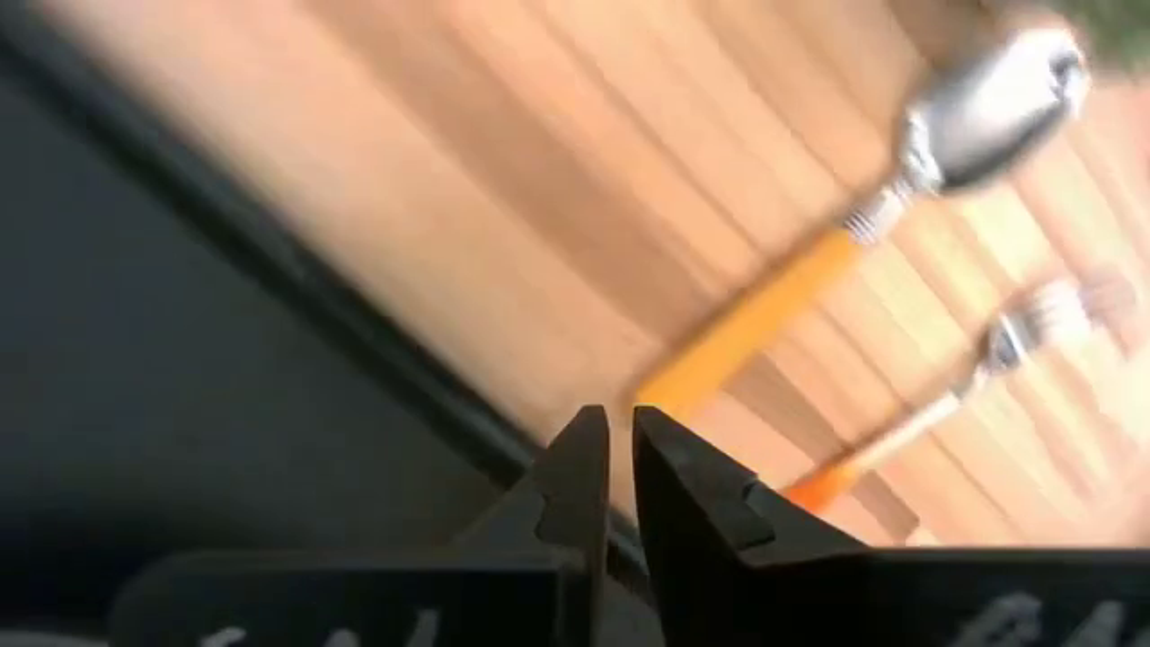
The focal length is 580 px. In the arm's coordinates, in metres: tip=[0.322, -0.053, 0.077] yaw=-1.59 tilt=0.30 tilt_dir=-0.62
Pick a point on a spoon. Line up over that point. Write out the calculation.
Spoon: at (899, 198)
Going straight down, the gripper lands at: (559, 351)
Offset right in the image ≈ 0.125 m
Offset up in the image ≈ 0.052 m
Image right, in the arm's axes = (cos(yaw), sin(yaw)) = (cos(-1.59), sin(-1.59)) = (-0.019, -1.000)
Image up, in the arm's axes = (-sin(yaw), cos(yaw)) = (1.000, -0.019)
Move = offset right · image right + offset up · image up = 0.125 · (-0.019, -1.000) + 0.052 · (1.000, -0.019) = (0.050, -0.126) m
Target = tip + move = (0.322, -0.053) + (0.050, -0.126) = (0.372, -0.179) m
Length of the move = √(0.050² + (-0.126)²) = 0.136 m
Lined up to begin with (within 0.02 m)? 0.136 ≥ 0.02, so no
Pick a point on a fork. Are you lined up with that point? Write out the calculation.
Fork: at (953, 396)
Going straight down, the gripper lands at: (559, 351)
Offset right in the image ≈ 0.157 m
Offset up in the image ≈ -0.023 m
Image right, in the arm's axes = (cos(yaw), sin(yaw)) = (cos(-1.59), sin(-1.59)) = (-0.019, -1.000)
Image up, in the arm's axes = (-sin(yaw), cos(yaw)) = (1.000, -0.019)
Move = offset right · image right + offset up · image up = 0.157 · (-0.019, -1.000) + (-0.023) · (1.000, -0.019) = (-0.026, -0.157) m
Target = tip + move = (0.322, -0.053) + (-0.026, -0.157) = (0.296, -0.210) m
Length of the move = √((-0.026)² + (-0.157)²) = 0.159 m
Lined up (within 0.02 m)? 0.159 ≥ 0.02, so no
